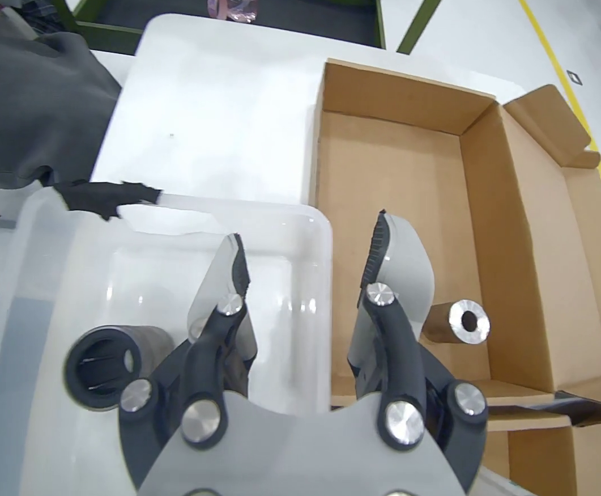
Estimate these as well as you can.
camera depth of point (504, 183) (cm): 27.7
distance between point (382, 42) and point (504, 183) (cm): 53.0
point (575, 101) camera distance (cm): 144.9
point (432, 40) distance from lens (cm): 133.1
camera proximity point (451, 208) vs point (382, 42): point (451, 208)
